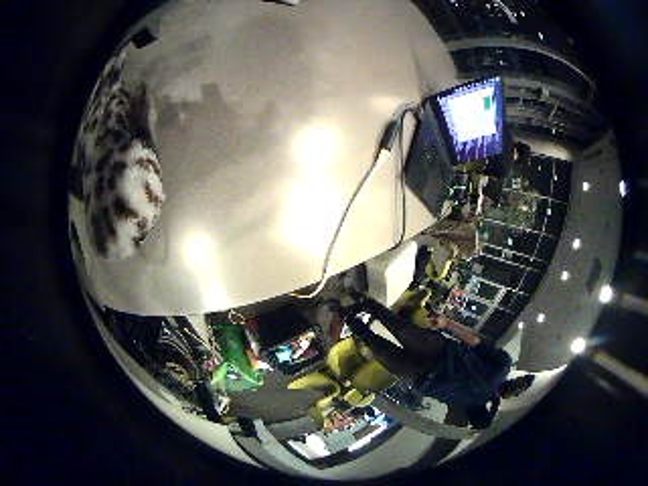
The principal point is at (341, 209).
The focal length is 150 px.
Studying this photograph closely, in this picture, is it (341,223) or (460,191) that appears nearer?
(341,223)

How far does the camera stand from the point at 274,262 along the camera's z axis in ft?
0.57

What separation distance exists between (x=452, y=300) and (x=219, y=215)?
3.78m

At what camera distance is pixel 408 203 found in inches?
14.46

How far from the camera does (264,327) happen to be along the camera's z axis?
749 mm

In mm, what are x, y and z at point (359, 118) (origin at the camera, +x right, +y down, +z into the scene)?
(24, -131, 217)

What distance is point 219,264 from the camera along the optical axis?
129 mm

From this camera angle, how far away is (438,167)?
1.423 ft

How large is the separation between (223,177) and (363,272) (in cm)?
151.4

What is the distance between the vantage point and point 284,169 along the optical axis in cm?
16.3

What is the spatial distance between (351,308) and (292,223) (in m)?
1.62

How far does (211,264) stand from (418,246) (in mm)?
2605

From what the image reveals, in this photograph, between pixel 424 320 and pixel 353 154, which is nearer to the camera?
pixel 353 154

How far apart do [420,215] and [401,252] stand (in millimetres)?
915

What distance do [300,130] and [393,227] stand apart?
281 mm

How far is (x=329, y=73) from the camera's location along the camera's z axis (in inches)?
6.59

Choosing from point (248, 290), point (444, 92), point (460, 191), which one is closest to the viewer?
point (248, 290)

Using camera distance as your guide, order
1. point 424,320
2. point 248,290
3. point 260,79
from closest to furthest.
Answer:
point 260,79, point 248,290, point 424,320

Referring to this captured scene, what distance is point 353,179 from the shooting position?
0.763 feet

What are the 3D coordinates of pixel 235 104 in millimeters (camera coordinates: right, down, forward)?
(-107, -98, 113)

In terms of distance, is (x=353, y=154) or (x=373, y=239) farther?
(x=373, y=239)

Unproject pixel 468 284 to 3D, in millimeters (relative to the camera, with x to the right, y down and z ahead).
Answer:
(4824, 3138, 4333)

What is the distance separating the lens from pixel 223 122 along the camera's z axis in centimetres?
11.0
